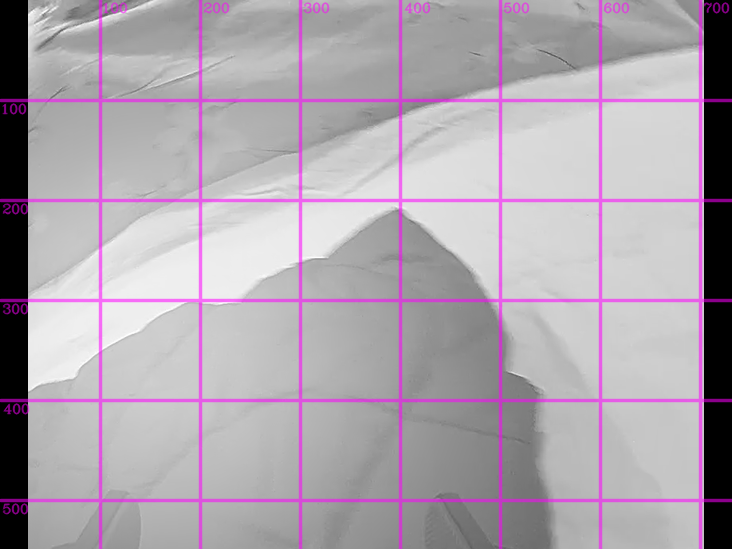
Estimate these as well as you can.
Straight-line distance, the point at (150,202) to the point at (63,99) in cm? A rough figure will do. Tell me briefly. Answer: Just about 19 centimetres.
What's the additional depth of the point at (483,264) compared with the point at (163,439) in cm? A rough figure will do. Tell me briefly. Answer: By about 15 centimetres.
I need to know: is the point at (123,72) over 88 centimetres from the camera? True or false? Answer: False.
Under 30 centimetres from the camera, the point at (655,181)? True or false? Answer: False.
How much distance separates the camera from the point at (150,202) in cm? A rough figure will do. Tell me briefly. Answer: Roughly 62 centimetres.
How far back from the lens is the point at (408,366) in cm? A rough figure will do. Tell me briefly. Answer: Roughly 22 centimetres.
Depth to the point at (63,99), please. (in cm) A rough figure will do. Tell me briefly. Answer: About 51 centimetres from the camera.
